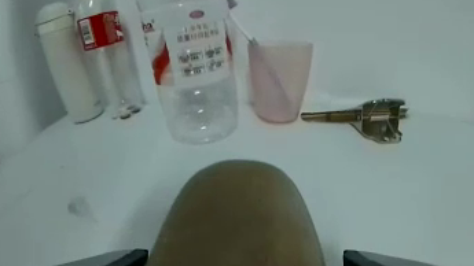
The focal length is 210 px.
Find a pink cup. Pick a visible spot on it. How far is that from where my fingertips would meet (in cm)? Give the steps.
Where the fingertips would meet: pixel (230, 247), depth ≈ 10.7 cm
Pink cup: pixel (278, 66), depth ≈ 22.3 cm
Ahead = object depth - fingertip depth = 22.3 - 10.7 = 11.6 cm
Right of the fingertips ≈ 4.6 cm
Down from the fingertips ≈ -14.8 cm
Straight-line distance = sqrt(ahead^2 + right^2 + down^2) = sqrt(11.6^2 + 4.6^2 + (-14.8)^2) = 19.4 cm
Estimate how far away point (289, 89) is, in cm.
24.0
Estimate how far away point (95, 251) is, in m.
0.137
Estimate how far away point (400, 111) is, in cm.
25.8
